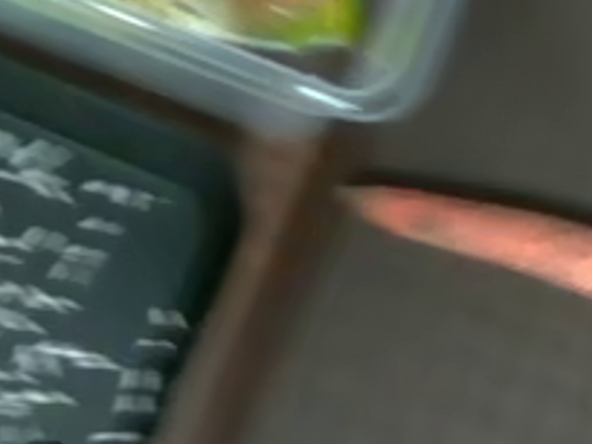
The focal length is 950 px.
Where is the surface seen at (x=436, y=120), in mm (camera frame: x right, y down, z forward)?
(57, -41, 374)

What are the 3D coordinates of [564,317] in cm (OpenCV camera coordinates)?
(10.9, 3.9, 37.3)

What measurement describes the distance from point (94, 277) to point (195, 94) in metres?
0.071

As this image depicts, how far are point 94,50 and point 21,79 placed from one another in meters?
0.028

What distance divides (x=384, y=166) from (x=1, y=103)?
0.137 meters

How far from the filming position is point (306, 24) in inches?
13.85

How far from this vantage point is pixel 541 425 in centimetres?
36.6

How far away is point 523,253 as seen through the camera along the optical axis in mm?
364

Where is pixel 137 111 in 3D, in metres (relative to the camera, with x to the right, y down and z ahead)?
(-0.055, -0.040, 0.349)

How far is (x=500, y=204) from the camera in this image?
37.4 centimetres

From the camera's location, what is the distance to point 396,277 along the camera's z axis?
1.190 ft

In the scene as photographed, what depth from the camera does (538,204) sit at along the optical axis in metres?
0.377

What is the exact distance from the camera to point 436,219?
360 mm

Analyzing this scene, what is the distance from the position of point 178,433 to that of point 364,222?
0.100 meters

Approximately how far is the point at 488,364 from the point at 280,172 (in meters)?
0.109

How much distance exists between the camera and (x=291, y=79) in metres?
0.264

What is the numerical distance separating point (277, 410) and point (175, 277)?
0.196ft

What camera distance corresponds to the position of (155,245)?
1.135 feet
